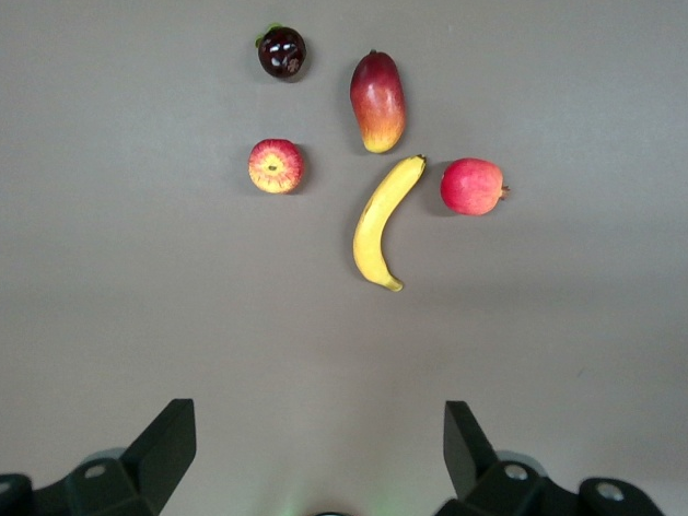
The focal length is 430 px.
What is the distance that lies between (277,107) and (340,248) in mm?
215

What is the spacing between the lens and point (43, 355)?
670 millimetres

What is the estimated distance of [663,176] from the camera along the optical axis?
581mm

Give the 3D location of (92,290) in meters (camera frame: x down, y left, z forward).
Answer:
(0.050, 0.385, 0.646)

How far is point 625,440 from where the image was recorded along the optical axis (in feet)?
2.172

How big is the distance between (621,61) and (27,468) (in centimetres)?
110.8

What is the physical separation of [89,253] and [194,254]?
161mm

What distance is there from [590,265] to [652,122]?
206 mm

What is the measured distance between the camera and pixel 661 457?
66.6cm

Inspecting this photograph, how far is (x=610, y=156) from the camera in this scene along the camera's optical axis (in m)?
0.579

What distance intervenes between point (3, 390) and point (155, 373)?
0.843 ft

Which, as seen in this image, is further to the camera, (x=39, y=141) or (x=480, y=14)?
(x=39, y=141)

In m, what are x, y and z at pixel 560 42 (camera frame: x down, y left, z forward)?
(-0.284, -0.285, 0.555)

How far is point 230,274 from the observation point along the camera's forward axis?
0.634 metres

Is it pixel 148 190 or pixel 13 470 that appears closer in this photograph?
pixel 148 190

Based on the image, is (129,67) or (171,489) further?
(129,67)

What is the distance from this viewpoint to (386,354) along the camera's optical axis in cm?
64.9

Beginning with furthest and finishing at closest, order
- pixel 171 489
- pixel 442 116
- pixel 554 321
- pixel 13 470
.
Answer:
pixel 13 470 → pixel 554 321 → pixel 442 116 → pixel 171 489

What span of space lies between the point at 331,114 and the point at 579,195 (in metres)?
0.363

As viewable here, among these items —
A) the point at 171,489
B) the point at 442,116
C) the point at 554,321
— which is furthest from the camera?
the point at 554,321

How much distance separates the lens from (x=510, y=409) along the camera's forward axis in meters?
0.659

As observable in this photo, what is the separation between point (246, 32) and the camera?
56.8cm

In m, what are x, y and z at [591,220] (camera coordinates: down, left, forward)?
(-0.053, -0.350, 0.596)
